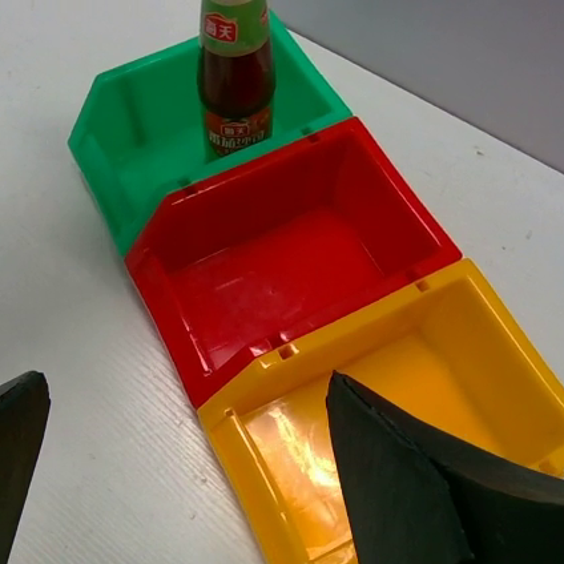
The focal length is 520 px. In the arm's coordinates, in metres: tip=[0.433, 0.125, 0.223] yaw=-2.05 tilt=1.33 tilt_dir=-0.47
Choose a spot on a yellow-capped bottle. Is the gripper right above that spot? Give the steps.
Yellow-capped bottle: at (234, 79)
Going straight down, the gripper lands at: (211, 488)
Gap right in the image ≈ 0.017 m
Gap up in the image ≈ 0.222 m
Image right, in the arm's axes = (cos(yaw), sin(yaw)) = (cos(-2.05), sin(-2.05)) = (-0.461, -0.887)
Image up, in the arm's axes = (-sin(yaw), cos(yaw)) = (0.887, -0.461)
Move = gap right * image right + gap up * image up = 0.017 * (-0.461, -0.887) + 0.222 * (0.887, -0.461) = (0.189, -0.117) m
New position = tip + move = (0.433, 0.125) + (0.189, -0.117) = (0.622, 0.008) m
Length of the move = sqrt(0.189^2 + (-0.117)^2) = 0.222 m
Lined up (within 0.02 m)? 0.222 >= 0.02, so no
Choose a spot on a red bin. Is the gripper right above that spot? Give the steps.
Red bin: at (315, 241)
Going straight down, the gripper lands at: (211, 488)
Gap right in the image ≈ 0.079 m
Gap up in the image ≈ 0.178 m
Image right, in the arm's axes = (cos(yaw), sin(yaw)) = (cos(-2.05), sin(-2.05)) = (-0.461, -0.887)
Image up, in the arm's axes = (-sin(yaw), cos(yaw)) = (0.887, -0.461)
Move = gap right * image right + gap up * image up = 0.079 * (-0.461, -0.887) + 0.178 * (0.887, -0.461) = (0.121, -0.152) m
New position = tip + move = (0.433, 0.125) + (0.121, -0.152) = (0.554, -0.027) m
Length of the move = sqrt(0.121^2 + (-0.152)^2) = 0.194 m
Lined up (within 0.02 m)? 0.194 >= 0.02, so no
